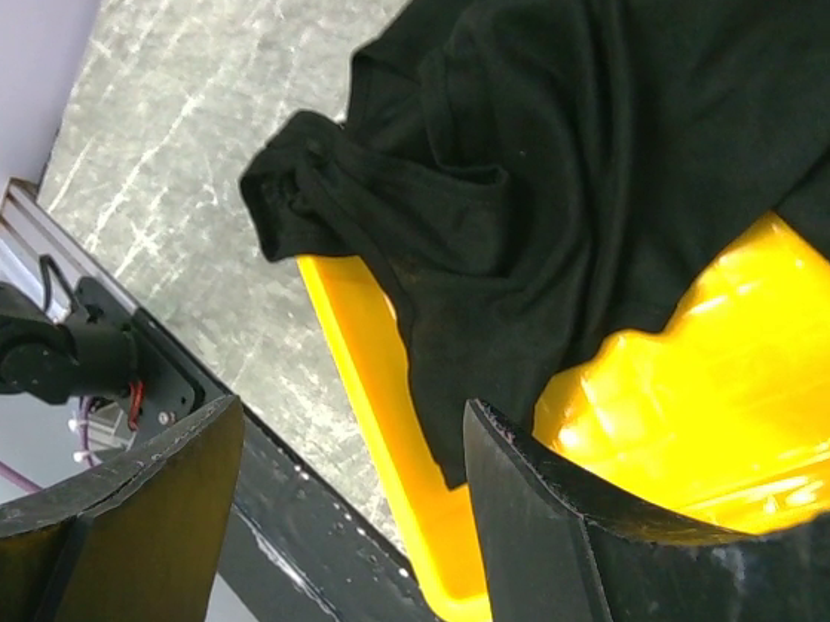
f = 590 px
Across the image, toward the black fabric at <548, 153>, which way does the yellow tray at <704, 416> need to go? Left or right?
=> Left
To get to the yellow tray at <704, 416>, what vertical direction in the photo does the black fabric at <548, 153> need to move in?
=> Down
